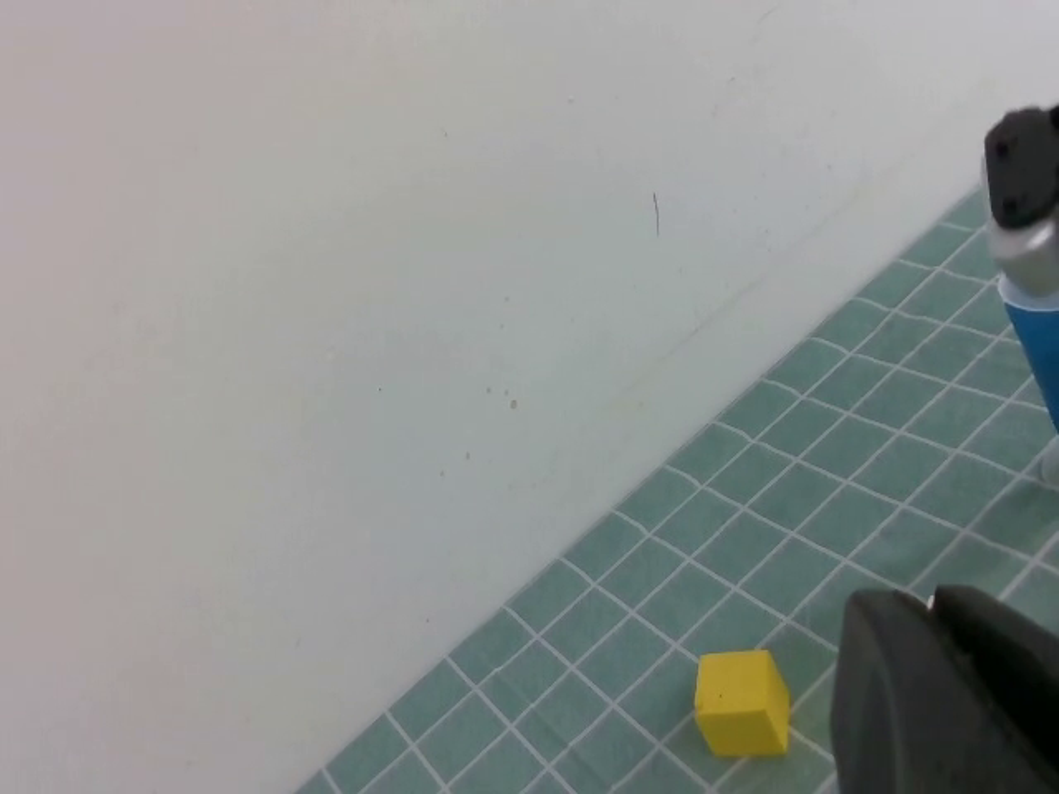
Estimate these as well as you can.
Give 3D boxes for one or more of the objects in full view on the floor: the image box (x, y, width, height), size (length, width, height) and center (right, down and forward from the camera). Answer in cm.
1. yellow cube: [695, 650, 94, 106], [3.8, 3.5, 3.8], [10.8, 15.4, 49.5] cm

